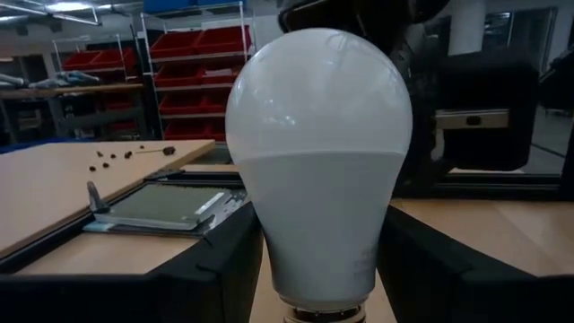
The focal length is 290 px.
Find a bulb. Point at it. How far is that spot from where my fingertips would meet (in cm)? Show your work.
Where the fingertips would meet: at (316, 214), depth ≈ 11.0 cm
Bulb: at (319, 120), depth ≈ 7.0 cm
Forward = object depth − fingertip depth = 7.0 − 11.0 = -4.0 cm
Right of the fingertips ≈ -0.3 cm
Down from the fingertips ≈ -2.9 cm
Total distance = √(forward² + right² + down²) = √((-4.0)² + (-0.3)² + (-2.9)²) = 4.9 cm
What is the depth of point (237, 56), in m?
3.17
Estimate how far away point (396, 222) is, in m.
0.09
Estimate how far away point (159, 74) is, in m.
3.46
